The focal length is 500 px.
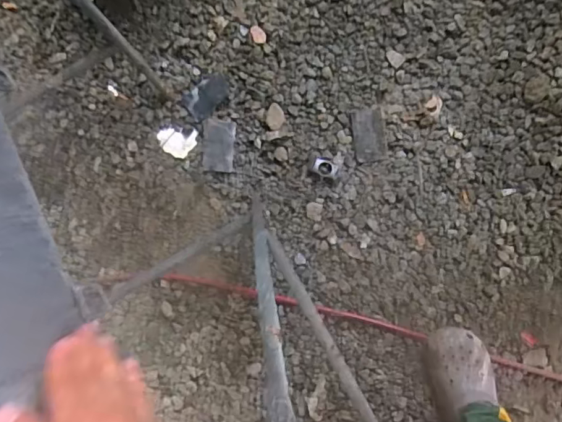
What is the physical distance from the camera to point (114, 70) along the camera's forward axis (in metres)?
1.201

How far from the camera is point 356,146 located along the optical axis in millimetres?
1091

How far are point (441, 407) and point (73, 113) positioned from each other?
107.7cm

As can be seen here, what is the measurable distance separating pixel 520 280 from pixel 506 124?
33.2 cm

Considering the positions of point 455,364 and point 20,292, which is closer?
point 20,292

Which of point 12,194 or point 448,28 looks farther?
point 448,28

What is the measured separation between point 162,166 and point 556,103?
2.872 ft

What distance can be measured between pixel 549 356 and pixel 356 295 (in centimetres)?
42.1

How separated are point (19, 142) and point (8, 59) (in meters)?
0.210

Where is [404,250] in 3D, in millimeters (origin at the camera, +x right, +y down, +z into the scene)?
(268, 85, 1065)

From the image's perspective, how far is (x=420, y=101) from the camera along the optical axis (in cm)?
106.6

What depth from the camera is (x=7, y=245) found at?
1.356 ft

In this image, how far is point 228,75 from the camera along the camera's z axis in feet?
3.765

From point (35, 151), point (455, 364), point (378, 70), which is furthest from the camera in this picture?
point (35, 151)

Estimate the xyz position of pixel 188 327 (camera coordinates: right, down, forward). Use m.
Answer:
(-0.213, 0.270, 1.168)

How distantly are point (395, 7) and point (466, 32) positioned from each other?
0.535ft

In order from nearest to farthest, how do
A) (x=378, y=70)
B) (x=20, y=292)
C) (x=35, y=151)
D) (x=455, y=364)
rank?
(x=20, y=292) < (x=455, y=364) < (x=378, y=70) < (x=35, y=151)

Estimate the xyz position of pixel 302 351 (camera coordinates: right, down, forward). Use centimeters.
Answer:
(4.8, 31.3, 110.5)

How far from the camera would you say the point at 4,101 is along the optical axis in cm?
119.6

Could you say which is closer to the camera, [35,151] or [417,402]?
[417,402]

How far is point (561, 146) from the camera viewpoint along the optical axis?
3.264ft

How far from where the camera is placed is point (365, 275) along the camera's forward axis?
108.0 centimetres

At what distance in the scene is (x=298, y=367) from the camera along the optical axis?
43.57 inches
